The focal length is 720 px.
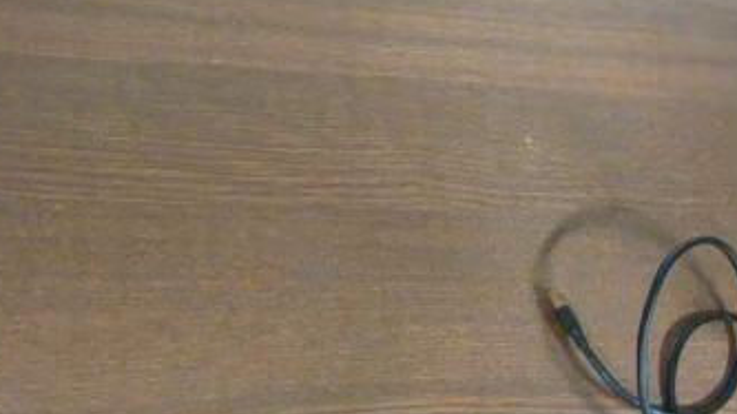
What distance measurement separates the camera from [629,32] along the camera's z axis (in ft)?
2.076

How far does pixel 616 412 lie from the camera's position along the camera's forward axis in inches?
18.62

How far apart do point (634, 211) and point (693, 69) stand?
16.6 cm

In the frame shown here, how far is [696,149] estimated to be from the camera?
0.596m

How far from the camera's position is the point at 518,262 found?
1.642ft

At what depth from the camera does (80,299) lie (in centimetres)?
40.0

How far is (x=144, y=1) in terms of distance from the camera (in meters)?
0.501

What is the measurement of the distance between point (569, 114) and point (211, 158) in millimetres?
282

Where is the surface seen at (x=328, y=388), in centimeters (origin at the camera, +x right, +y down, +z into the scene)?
(-2.4, 10.8, 42.3)

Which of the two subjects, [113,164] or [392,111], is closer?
[113,164]

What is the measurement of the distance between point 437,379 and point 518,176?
168 mm

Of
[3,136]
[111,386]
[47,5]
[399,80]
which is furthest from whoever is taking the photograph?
[399,80]

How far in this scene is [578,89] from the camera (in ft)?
1.924

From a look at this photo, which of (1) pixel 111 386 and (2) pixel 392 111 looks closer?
(1) pixel 111 386

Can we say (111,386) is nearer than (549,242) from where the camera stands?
Yes

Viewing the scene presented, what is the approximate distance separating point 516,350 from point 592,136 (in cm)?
19.2

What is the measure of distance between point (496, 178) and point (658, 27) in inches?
9.43

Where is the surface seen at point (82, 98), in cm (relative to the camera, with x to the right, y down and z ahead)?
(-18.6, -7.1, 45.5)

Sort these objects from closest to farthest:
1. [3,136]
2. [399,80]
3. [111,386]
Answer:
[111,386] < [3,136] < [399,80]

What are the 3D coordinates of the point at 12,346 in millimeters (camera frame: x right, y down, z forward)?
(-196, 77, 378)

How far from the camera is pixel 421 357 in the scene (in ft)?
1.473

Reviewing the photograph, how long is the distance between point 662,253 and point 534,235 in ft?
0.336

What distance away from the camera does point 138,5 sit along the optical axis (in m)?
0.497
